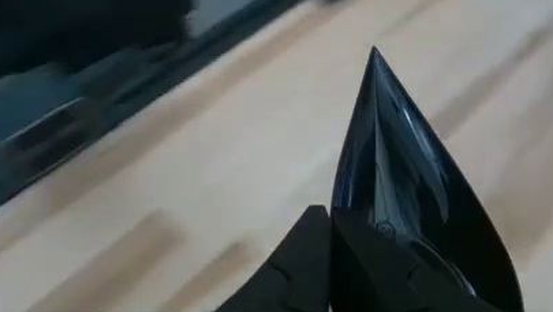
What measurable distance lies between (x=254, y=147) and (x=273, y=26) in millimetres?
92

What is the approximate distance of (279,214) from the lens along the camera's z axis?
26.7cm

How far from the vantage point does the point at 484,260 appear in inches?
4.68

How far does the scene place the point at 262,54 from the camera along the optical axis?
303mm

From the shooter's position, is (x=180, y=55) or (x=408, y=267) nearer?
(x=408, y=267)

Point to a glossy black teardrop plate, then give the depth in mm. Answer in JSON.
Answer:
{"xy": [398, 186], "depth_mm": 126}

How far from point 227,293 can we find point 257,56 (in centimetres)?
15.3

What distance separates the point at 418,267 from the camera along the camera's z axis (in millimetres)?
73

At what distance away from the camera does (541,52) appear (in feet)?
1.14

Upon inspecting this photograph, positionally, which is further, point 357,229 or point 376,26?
point 376,26

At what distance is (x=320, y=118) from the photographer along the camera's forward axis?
0.29 meters

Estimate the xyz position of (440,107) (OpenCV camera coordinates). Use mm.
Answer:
(117, -35, 313)

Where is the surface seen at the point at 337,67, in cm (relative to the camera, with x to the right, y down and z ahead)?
(4.3, -6.2, 31.0)

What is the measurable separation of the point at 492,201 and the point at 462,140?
1.81 inches

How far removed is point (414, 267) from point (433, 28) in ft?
1.00

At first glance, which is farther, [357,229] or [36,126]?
[36,126]

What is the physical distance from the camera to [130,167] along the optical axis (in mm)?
261

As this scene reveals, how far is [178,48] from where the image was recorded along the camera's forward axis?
293 millimetres
